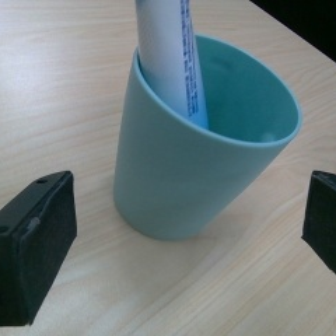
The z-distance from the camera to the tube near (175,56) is 121 millimetres.
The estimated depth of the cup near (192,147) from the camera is 124 millimetres.
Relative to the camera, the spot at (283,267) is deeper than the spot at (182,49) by 93 millimetres.
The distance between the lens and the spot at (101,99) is 267 millimetres.
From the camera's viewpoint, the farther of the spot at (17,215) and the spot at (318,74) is the spot at (318,74).
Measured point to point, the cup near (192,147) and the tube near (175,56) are 37 millimetres apart.
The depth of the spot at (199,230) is 203 millimetres.
